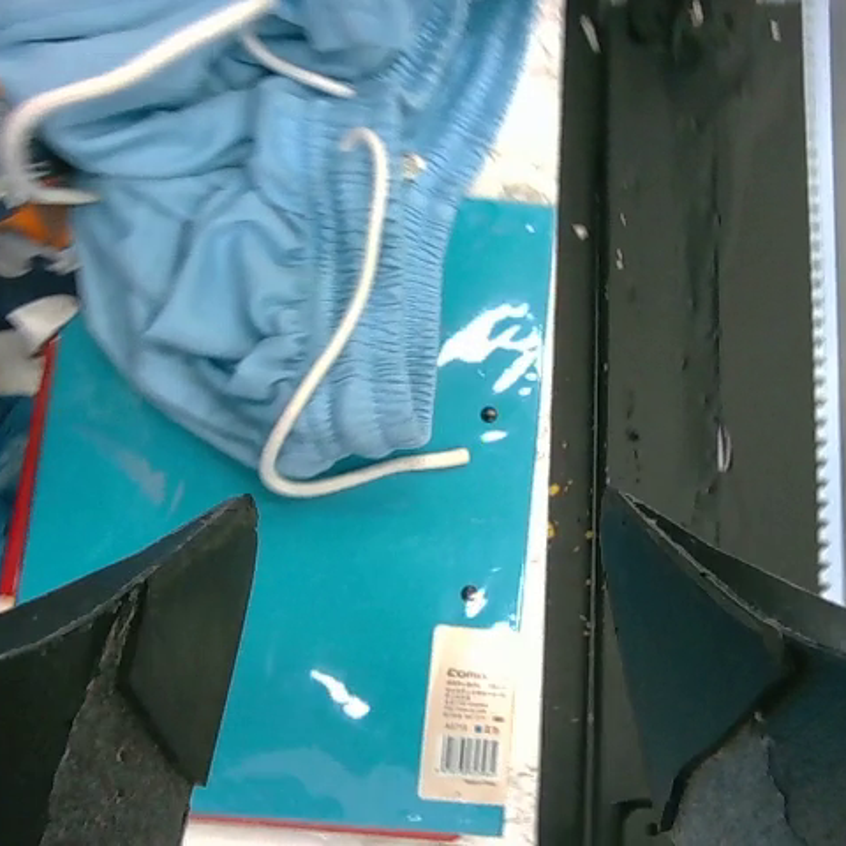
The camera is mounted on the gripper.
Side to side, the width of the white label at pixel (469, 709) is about 40 millimetres.
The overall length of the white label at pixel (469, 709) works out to 78 millimetres.
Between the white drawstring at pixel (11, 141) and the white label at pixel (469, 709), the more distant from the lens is the white label.
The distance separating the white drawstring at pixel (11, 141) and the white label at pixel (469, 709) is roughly 306 millimetres.
